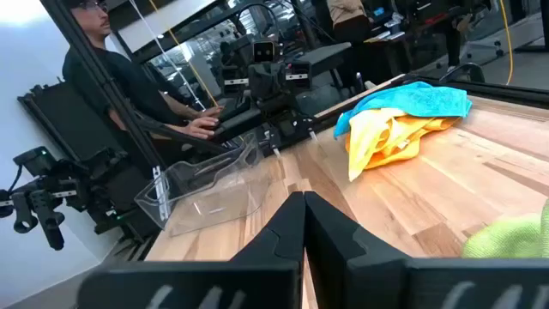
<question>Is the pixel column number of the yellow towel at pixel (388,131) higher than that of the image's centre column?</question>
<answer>yes</answer>
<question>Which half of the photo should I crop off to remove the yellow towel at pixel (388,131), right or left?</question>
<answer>right</answer>
